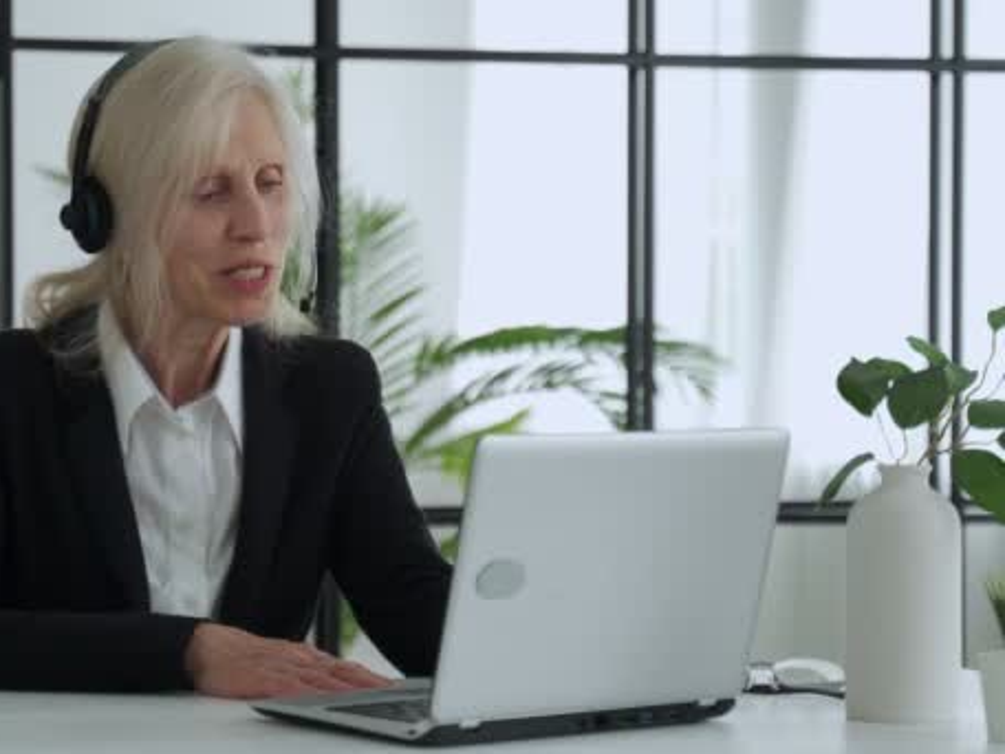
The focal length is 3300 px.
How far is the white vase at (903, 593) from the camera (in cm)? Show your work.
Endpoints: (903, 464), (903, 722)
Physical span ≈ 24.2 cm
Span in pixels = 722 - 464 = 258 px
Depth = focal length * physical span / span in pixels = 3300 * 24.2 / 258 = 309.5 cm
